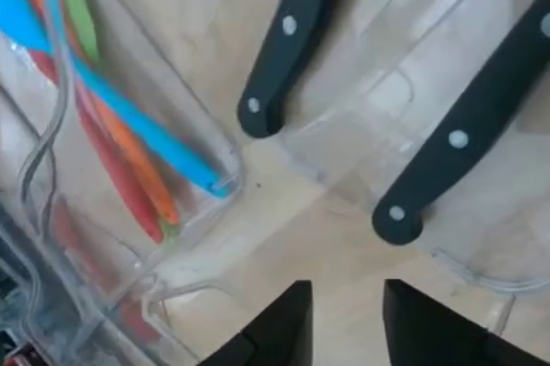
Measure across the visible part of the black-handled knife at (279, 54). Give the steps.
True span ≈ 1.9 cm
Edge pixels: (262, 47), (305, 66)
Span in pixels = √((305 - 262)² + (66 - 47)²) = 47 px
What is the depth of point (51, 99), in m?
0.33
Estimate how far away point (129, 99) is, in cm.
23.8
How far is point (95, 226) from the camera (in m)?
0.41
